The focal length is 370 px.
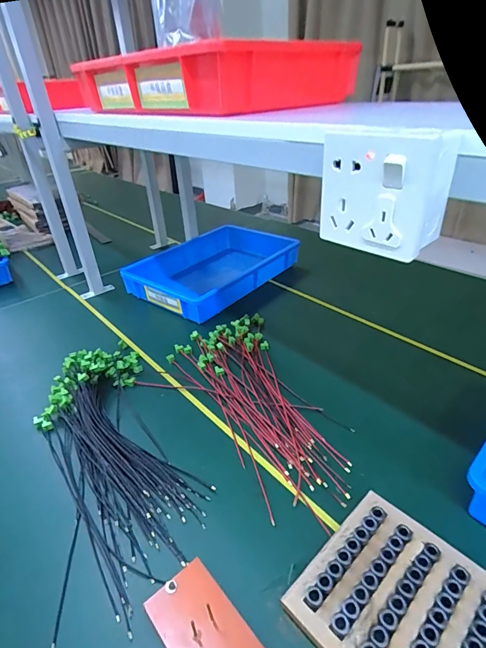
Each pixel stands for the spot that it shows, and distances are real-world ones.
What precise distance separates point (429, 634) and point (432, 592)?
39 millimetres

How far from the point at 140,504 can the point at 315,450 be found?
10.09 inches

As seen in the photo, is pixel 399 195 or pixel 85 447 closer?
pixel 399 195

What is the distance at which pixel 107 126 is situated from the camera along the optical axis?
622 mm

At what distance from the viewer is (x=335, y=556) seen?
0.410 metres

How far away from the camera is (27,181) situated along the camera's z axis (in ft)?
5.497

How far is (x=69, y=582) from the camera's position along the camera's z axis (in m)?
0.427

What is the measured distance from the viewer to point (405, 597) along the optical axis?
0.374m

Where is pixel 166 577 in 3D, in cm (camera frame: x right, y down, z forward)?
(-8.5, 28.4, 42.0)

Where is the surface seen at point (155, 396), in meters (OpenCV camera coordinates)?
(-0.157, 0.130, 0.676)

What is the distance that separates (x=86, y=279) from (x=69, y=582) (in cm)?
79.9

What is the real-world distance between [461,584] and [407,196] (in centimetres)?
38.7

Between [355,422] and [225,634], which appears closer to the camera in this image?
[225,634]

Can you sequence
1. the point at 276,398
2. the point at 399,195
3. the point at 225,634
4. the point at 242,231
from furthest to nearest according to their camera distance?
1. the point at 242,231
2. the point at 276,398
3. the point at 225,634
4. the point at 399,195

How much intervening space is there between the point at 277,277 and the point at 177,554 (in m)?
0.764

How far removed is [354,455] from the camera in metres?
0.551

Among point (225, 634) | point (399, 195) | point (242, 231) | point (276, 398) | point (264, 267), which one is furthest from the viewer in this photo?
point (242, 231)

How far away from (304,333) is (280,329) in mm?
55

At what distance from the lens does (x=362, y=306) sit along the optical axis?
970 millimetres

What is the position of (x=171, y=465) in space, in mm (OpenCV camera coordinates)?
(-103, 204, 541)

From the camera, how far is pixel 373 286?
37.07 inches

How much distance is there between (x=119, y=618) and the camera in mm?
392

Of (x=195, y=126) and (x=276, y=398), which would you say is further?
(x=276, y=398)
